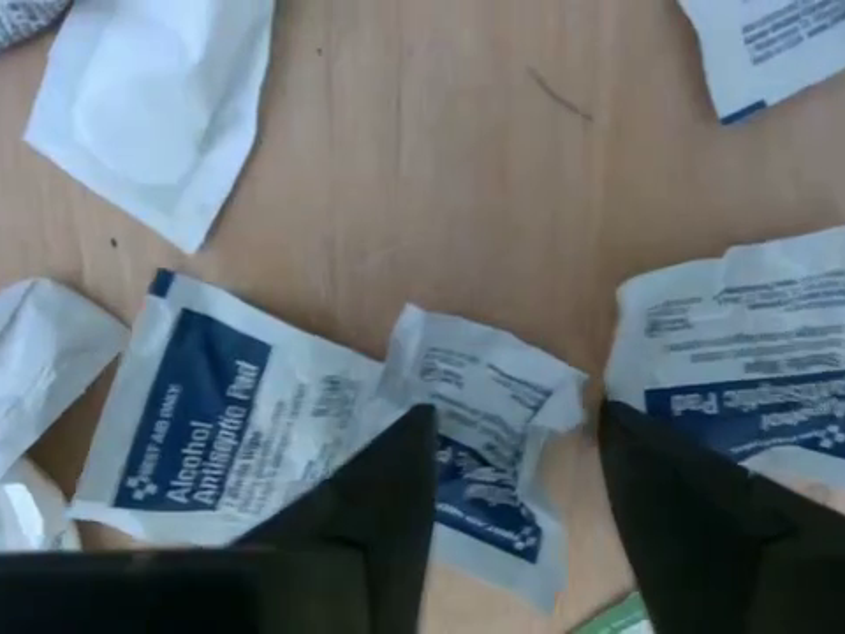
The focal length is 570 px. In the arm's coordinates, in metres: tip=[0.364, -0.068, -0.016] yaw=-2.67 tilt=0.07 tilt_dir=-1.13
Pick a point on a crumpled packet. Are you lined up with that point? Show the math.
Crumpled packet: at (477, 442)
Where the gripper would land: (513, 421)
Gap right in the picture ≈ -0.007 m
Gap up in the picture ≈ 0.001 m
Picture right, in the arm's axes = (cos(yaw), sin(yaw)) = (cos(-2.67), sin(-2.67)) = (-0.891, -0.454)
Picture up, in the arm's axes = (-sin(yaw), cos(yaw)) = (0.454, -0.891)
Move = gap right × picture right + gap up × picture up = -0.007 × (-0.891, -0.454) + 0.001 × (0.454, -0.891) = (0.007, 0.002) m
Goal = tip + move = (0.364, -0.068) + (0.007, 0.002) = (0.371, -0.066) m
Length of the move = √(0.007² + 0.002²) = 0.007 m
Lined up (within 0.02 m)? 0.007 < 0.02, so yes
